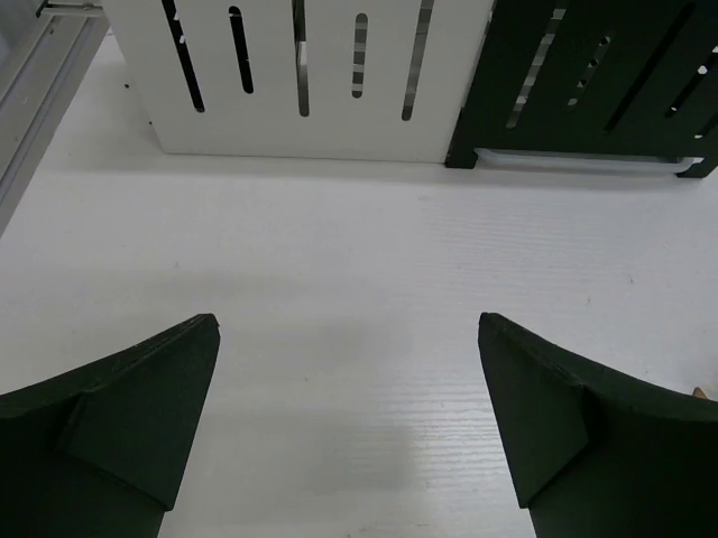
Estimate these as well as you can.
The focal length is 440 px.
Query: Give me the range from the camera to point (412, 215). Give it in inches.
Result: It's roughly 10.8 in from the lens.
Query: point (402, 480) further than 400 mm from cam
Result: No.
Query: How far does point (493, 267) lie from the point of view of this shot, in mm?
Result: I'd estimate 257 mm.
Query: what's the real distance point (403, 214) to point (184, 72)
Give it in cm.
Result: roughly 14.8 cm
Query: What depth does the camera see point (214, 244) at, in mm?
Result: Estimated at 255 mm.
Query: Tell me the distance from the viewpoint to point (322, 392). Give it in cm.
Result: Estimated at 21.3 cm.
